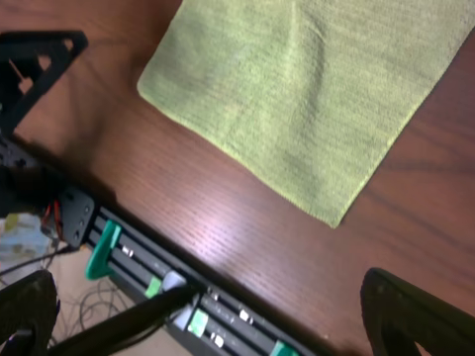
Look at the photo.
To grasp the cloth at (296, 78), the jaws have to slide right.
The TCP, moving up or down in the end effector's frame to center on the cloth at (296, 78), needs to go 1 inch up.
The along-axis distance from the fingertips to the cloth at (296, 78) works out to 11 inches.
